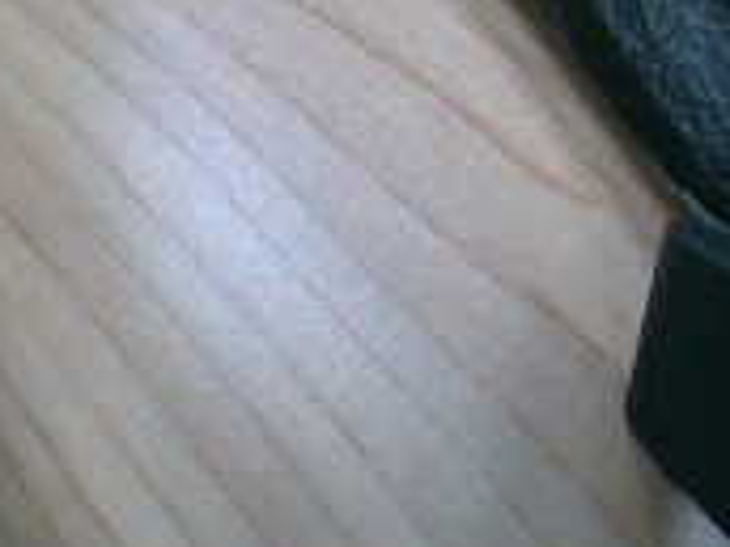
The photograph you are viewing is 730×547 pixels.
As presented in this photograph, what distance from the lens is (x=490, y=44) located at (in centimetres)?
13.0

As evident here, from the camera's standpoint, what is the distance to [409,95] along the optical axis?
12.4 centimetres

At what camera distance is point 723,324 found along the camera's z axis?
0.281ft

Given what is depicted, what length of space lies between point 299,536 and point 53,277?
4.0 cm

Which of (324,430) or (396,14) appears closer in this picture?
(324,430)

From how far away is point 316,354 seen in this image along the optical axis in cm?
10.6

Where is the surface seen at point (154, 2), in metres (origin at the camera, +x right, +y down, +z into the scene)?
(-0.029, -0.038, 0.124)

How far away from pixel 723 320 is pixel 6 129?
0.270 ft

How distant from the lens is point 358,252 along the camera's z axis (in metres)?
0.112

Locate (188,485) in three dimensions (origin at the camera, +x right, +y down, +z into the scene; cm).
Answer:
(-1.9, 2.2, 9.7)

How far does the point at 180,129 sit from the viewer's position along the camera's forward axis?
0.379ft

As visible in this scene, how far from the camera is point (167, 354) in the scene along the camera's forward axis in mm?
103

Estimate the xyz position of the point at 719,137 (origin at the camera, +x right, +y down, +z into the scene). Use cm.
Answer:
(4.3, -1.7, 12.4)

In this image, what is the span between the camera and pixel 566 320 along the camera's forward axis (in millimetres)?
113

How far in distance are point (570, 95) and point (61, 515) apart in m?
0.083

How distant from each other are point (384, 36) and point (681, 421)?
0.064 m

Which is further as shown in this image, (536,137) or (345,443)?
(536,137)

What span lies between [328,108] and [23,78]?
0.040 m

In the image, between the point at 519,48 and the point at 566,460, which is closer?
the point at 566,460

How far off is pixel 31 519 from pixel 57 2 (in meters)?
0.070

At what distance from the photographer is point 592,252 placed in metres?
0.118
